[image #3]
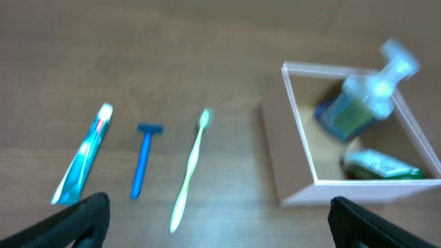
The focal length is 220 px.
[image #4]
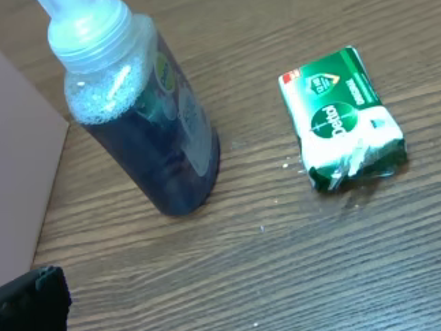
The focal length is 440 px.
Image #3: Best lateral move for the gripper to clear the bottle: left.
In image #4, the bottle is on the left.
